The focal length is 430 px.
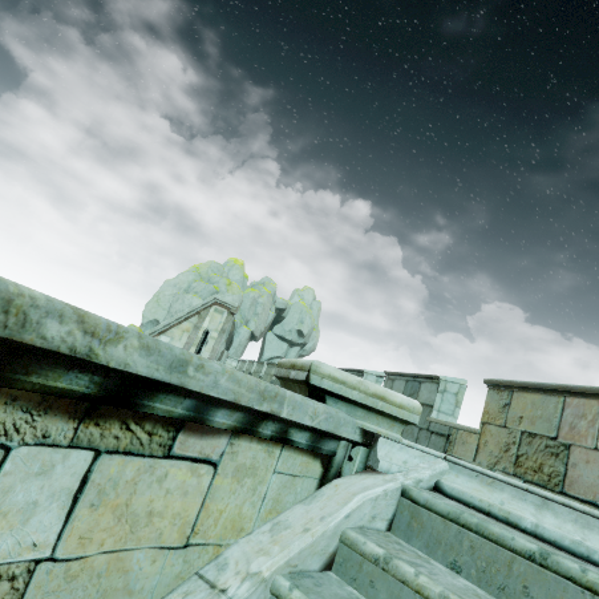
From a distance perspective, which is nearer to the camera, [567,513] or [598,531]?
[598,531]

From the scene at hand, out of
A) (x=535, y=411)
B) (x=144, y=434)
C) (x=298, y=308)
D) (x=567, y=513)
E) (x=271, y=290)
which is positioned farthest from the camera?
(x=298, y=308)

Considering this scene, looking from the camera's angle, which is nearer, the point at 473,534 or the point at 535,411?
the point at 473,534

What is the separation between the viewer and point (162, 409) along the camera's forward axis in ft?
6.52

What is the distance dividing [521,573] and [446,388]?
626cm

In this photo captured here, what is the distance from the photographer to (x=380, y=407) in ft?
9.83

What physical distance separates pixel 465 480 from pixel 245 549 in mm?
1565

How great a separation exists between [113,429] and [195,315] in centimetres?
1994

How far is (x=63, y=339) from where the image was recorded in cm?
147

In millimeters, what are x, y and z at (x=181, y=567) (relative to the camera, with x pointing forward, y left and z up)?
(2318, 592, -1379)

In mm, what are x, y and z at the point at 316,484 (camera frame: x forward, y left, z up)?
(2985, -133, -1271)

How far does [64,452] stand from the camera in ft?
5.69

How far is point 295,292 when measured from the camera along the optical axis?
59.3 m

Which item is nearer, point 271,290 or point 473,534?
point 473,534

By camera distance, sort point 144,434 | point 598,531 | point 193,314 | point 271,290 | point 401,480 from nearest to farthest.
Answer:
point 144,434
point 598,531
point 401,480
point 193,314
point 271,290

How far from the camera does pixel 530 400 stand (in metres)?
5.88

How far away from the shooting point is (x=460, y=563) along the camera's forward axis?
7.72 ft

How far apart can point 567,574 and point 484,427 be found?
195 inches

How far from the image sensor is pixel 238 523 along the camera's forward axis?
2.55m

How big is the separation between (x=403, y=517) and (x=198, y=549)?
1.25m

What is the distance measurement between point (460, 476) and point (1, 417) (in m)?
2.71

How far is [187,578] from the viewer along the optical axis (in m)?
2.12

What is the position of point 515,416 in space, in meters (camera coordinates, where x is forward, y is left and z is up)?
(6.03, -3.17, -1.72)
